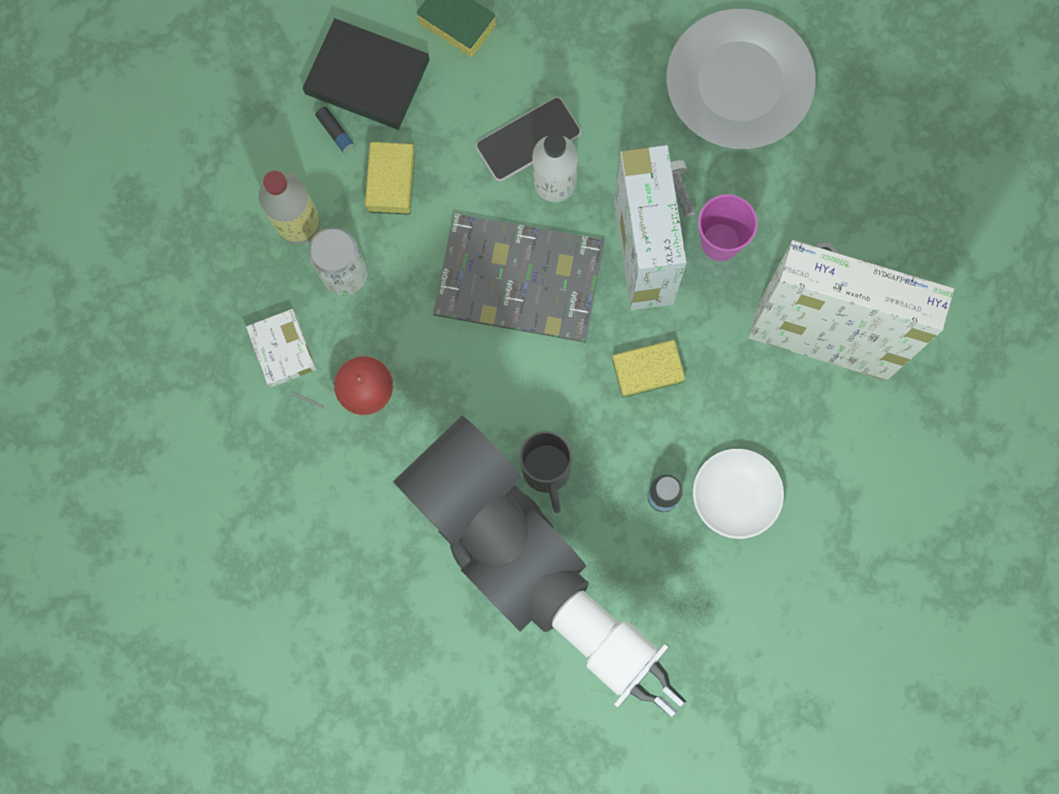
what depth is the mug at [546, 464] at
In meters, please.
=> 2.08
Need depth of the point at [533, 471] from the camera. In meters, please.
=> 2.08
How far does the bottle at [664, 493] lie from the point of view of this shot, in meters?
=> 1.98
What's the distance to the box at [281, 348] from the camera position, in meters?
=> 2.10
camera to the sponge at [458, 22] distance pls
In meters, please.
=> 2.17
Tell me the distance from the camera to the point at [530, 325]. In meters, please.
=> 2.11
Compute the norm of the vector from the box at [281, 348] to the bottle at [664, 493]. In meters, please.
=> 0.57
